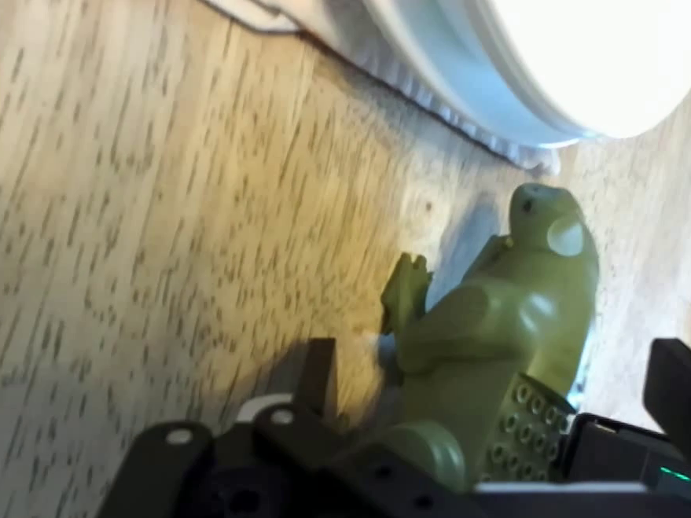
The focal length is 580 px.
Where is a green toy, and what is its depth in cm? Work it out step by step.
Pixel: (487, 350)
Endpoints: (394, 335), (587, 337)
Apparent span = √((587 - 394)² + (337 - 335)²) = 193 px
Actual span ≈ 5.8 cm
Depth = focal length × actual span / apparent span = 580 × 5.8 / 193 = 17.4 cm
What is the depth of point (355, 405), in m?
0.179
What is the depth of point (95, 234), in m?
0.123
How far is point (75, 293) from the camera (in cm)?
12.2
